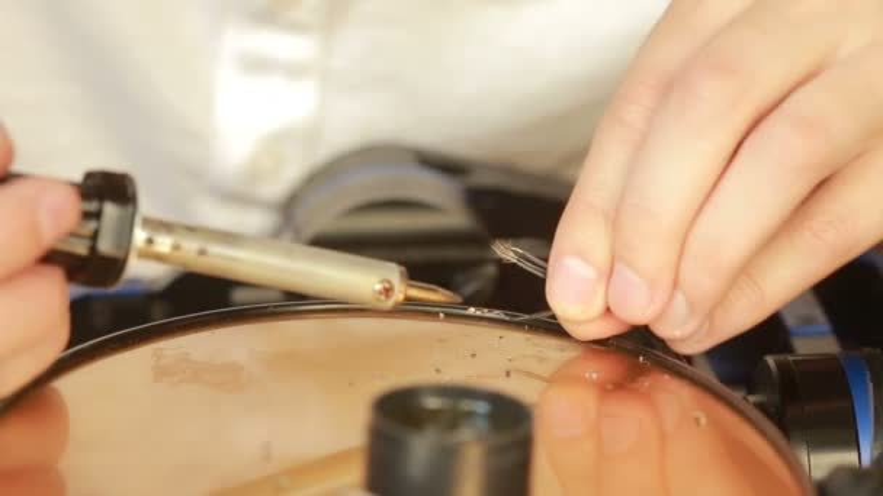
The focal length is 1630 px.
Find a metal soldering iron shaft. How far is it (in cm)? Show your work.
Pixel: (273, 264)
Edge pixels: (134, 238), (407, 287)
Apparent size = √((407 - 134)² + (287 - 238)²) = 277 px
True size ≈ 7.0 cm
Distance from the camera = focal length × true size / apparent size = 1630 × 7.0 / 277 = 41.2 cm
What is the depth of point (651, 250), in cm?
44.6
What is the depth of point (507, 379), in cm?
44.5
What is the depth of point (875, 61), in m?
0.48
